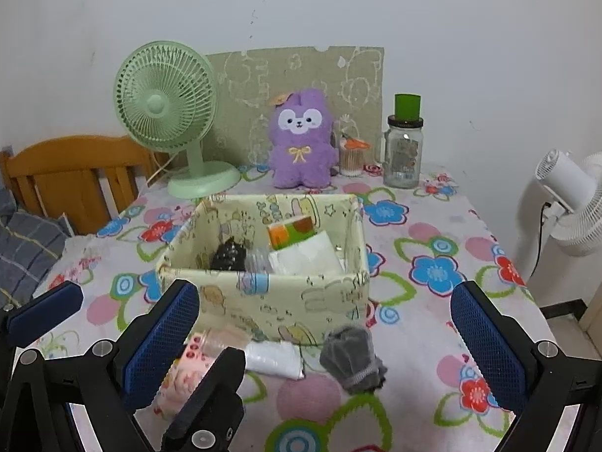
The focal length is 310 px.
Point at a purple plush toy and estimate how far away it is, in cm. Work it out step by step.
Pixel: (302, 157)
Opposite edges: (269, 138), (330, 138)
Apparent span = 330 - 269 = 61 px
Actual span ~ 12.8 cm
Distance from the camera = focal length * actual span / apparent span = 310 * 12.8 / 61 = 65.0 cm
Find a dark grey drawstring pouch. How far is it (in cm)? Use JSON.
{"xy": [349, 358], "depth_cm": 22.7}
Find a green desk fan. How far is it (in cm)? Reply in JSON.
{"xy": [165, 92], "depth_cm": 46.2}
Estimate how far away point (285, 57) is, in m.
0.650
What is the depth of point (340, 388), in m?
0.243
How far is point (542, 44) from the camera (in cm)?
57.7
